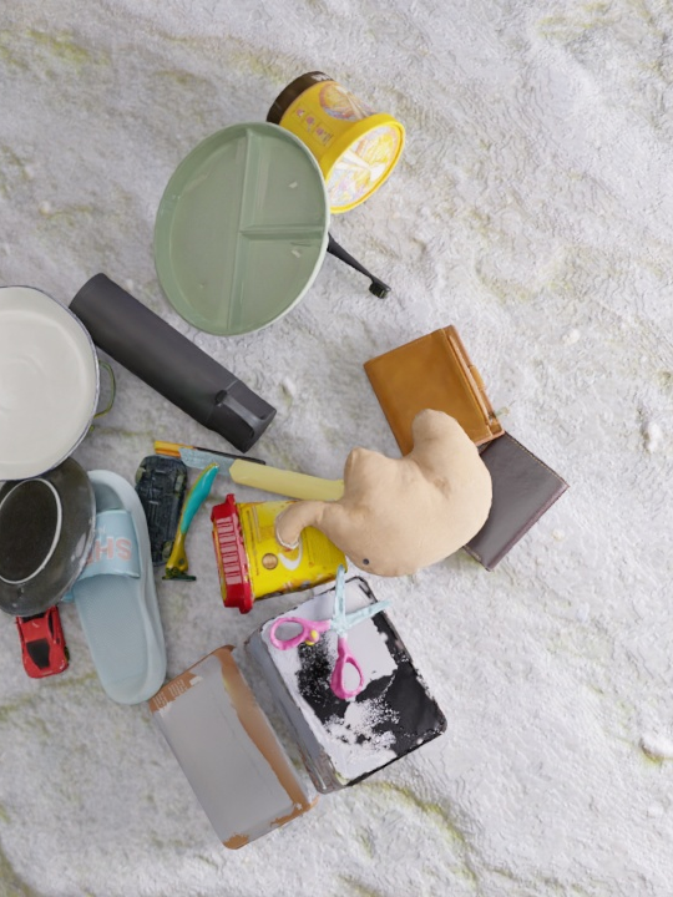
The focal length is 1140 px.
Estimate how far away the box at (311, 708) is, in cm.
112.2
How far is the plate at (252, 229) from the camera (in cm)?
122.3
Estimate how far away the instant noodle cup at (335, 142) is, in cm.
123.4
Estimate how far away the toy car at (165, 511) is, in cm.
122.3
